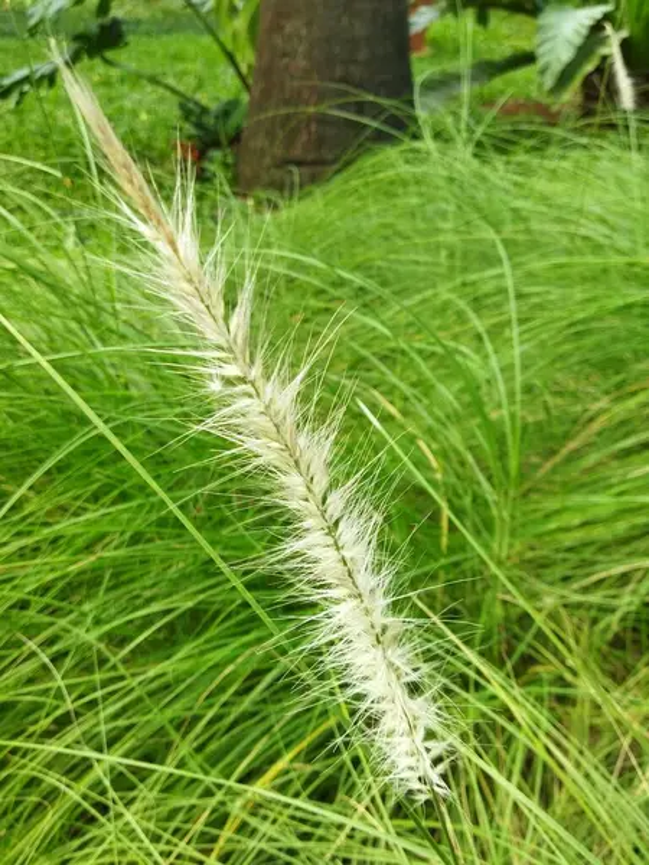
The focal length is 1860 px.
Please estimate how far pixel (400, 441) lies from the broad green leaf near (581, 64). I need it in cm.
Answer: 207 cm
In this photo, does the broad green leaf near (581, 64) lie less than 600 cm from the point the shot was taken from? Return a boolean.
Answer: True
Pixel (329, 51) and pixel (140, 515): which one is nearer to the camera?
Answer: Pixel (140, 515)
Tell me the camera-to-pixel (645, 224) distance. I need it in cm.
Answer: 253 cm
